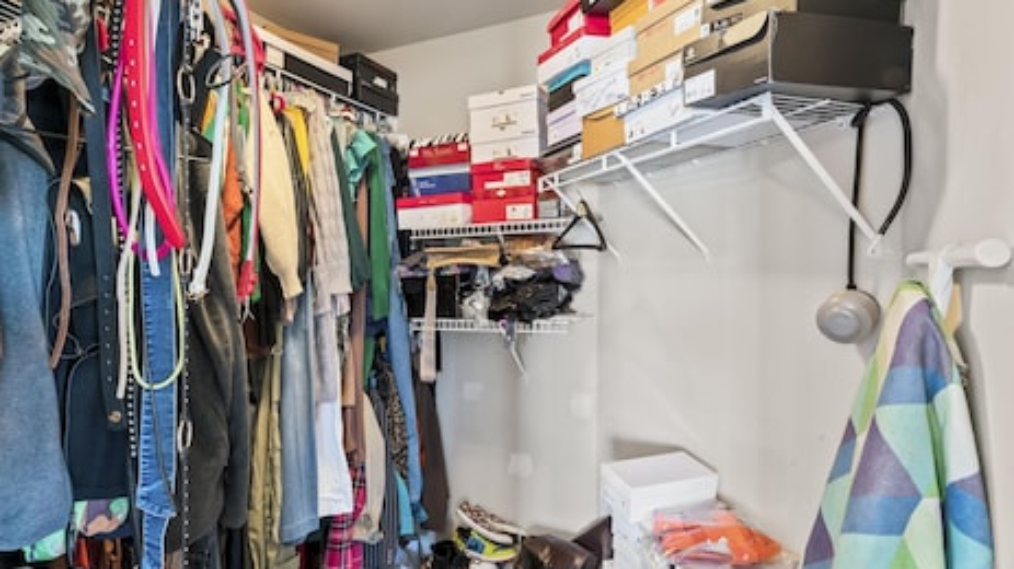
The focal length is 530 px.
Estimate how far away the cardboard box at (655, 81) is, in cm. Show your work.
Edge pixels: (628, 90), (683, 68)
True size ≈ 12.4 cm
Apparent size = √((683 - 628)² + (90 - 68)²) = 59 px
Distance from the camera = focal length × true size / apparent size = 530 × 12.4 / 59 = 111.4 cm
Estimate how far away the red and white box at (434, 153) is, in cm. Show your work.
Edge pixels: (407, 157), (470, 149)
True size ≈ 23.5 cm
Apparent size = √((470 - 407)² + (157 - 149)²) = 64 px
Distance from the camera = focal length × true size / apparent size = 530 × 23.5 / 64 = 194.6 cm
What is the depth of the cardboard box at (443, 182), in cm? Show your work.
Edge pixels: (409, 184), (470, 180)
True size ≈ 22.9 cm
Apparent size = √((470 - 409)² + (184 - 180)²) = 61 px
Distance from the camera = focal length × true size / apparent size = 530 × 22.9 / 61 = 199.0 cm
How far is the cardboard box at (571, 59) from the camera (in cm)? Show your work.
Edge pixels: (541, 86), (608, 35)
True size ≈ 23.7 cm
Apparent size = √((608 - 541)² + (86 - 35)²) = 84 px
Distance from the camera = focal length × true size / apparent size = 530 × 23.7 / 84 = 149.5 cm
